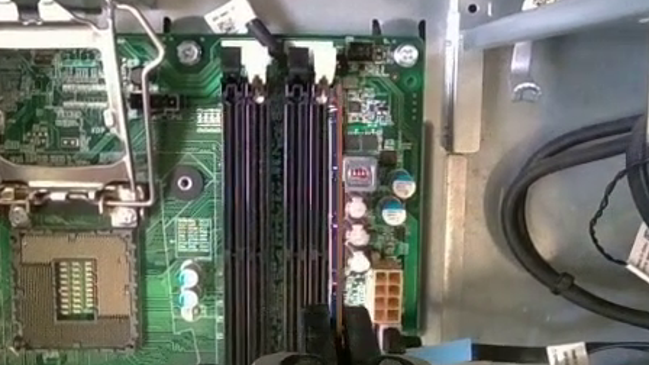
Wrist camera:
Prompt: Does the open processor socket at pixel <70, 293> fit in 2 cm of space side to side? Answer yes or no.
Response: No

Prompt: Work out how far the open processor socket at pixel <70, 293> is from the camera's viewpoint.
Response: Depth: 19.5 cm.

